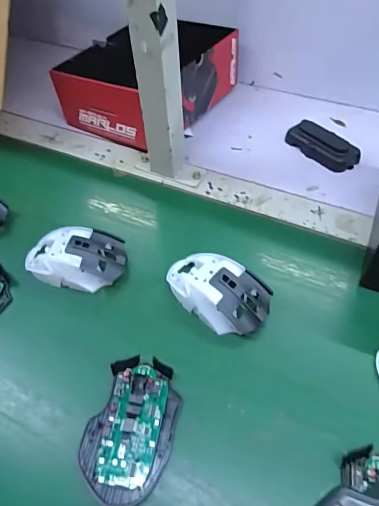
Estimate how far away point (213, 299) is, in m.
0.39
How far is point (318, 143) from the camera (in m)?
0.56
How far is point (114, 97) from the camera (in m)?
0.59
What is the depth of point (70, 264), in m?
0.43
